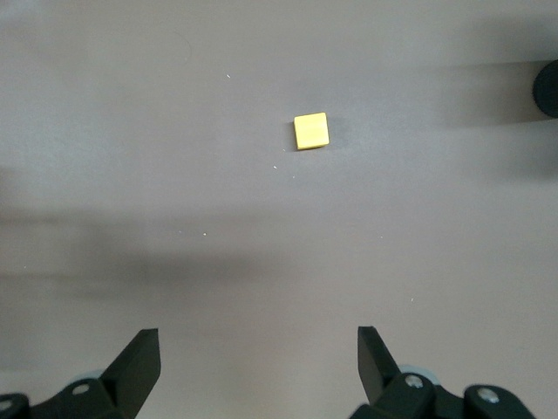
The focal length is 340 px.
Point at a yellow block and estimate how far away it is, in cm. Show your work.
Position in the image: (310, 127)
Edge pixels: (309, 114), (313, 147)
Span in pixels = √((313 − 309)² + (147 − 114)²) = 33 px
Real span ≈ 5.2 cm
Depth = focal length × real span / span in pixels = 340 × 5.2 / 33 = 53.6 cm
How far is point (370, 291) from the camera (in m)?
0.609
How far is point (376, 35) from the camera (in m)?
0.554
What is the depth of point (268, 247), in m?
0.604
